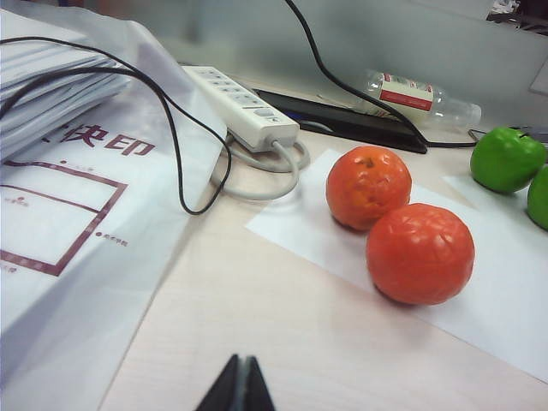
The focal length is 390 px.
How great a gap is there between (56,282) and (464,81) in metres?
0.651

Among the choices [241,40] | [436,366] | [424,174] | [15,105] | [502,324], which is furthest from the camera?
[241,40]

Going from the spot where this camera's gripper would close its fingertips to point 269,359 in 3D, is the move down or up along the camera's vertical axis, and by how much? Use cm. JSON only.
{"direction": "down", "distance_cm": 5.7}

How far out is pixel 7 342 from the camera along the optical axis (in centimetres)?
19.6

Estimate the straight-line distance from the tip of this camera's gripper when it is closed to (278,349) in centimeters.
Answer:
16.3

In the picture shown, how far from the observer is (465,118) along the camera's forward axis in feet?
2.069

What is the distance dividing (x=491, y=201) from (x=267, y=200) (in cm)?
28.7

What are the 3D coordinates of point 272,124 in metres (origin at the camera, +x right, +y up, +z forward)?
(-0.009, 0.089, 0.419)

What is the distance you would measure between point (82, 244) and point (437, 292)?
0.238m

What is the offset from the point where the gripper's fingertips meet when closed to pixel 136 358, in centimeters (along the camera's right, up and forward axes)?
(-7.4, -4.9, 12.9)

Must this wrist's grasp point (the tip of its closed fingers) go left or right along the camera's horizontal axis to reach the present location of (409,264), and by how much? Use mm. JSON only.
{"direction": "right", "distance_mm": 97}

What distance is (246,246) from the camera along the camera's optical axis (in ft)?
1.049

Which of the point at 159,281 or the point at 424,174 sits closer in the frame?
the point at 159,281

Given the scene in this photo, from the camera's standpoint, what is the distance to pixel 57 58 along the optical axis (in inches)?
12.92

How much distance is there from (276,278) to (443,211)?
0.133 meters

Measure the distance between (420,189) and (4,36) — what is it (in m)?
0.447

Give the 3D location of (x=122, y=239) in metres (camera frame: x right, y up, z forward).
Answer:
(-0.108, -0.022, 0.267)

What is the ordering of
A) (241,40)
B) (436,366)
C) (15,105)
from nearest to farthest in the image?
1. (436,366)
2. (15,105)
3. (241,40)

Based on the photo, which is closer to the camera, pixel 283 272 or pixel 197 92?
pixel 283 272

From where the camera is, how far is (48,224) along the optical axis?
254 mm

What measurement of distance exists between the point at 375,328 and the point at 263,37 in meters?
0.498

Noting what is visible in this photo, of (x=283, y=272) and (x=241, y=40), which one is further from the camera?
(x=241, y=40)

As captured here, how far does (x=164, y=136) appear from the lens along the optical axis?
372 millimetres

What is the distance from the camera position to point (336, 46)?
0.623 metres

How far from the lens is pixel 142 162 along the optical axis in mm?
330

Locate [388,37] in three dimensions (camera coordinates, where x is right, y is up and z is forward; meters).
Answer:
(0.168, 0.266, 0.613)

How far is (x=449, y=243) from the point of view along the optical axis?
0.264 meters
